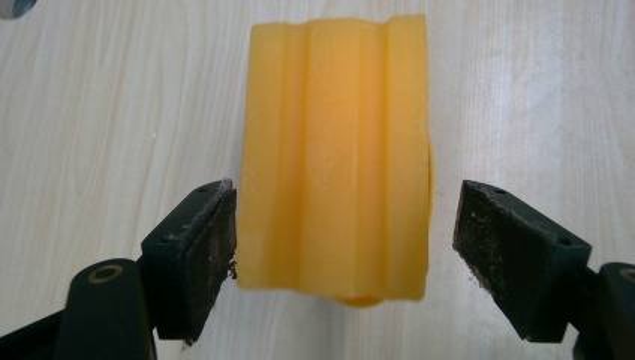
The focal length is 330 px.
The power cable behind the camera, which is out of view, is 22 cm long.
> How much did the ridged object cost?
I can't tell what it cost from a photo.
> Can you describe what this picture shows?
A yellow-orange object with a ridged surface sits on a pale wood-grain surface between two black gripper jaws.
> what is distance of the spot at [337, 150] to the camera
Use mm.
119 millimetres
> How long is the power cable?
22 cm
> Out of pixel [451, 306] and pixel [101, 195], which is closer in?
pixel [451, 306]
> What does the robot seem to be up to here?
It seems to be getting ready to grip, or to have just let go of, the object between its jaws.
